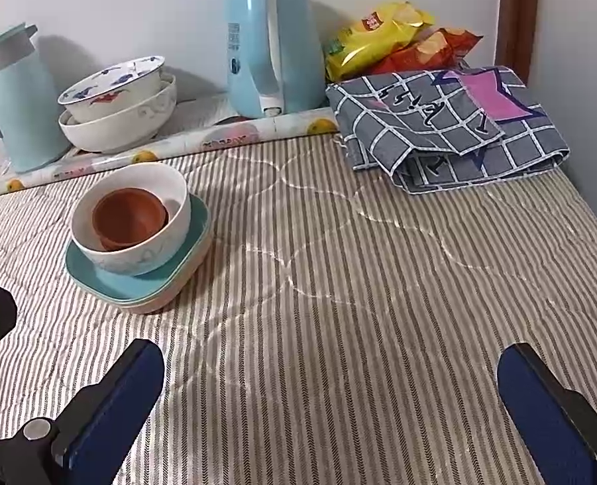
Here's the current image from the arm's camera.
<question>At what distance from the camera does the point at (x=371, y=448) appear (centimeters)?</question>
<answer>The point at (x=371, y=448) sits about 25.5 cm away.</answer>
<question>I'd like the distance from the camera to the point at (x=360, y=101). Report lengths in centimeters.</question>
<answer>Approximately 45.9 cm.</answer>
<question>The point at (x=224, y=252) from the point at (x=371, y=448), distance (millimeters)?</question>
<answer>Straight line: 234 mm.</answer>
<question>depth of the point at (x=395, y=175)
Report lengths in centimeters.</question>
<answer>About 44.2 cm.</answer>
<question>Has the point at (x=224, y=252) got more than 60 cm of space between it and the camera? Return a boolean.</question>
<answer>False</answer>
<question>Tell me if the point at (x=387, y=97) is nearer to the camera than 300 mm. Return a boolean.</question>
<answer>False</answer>
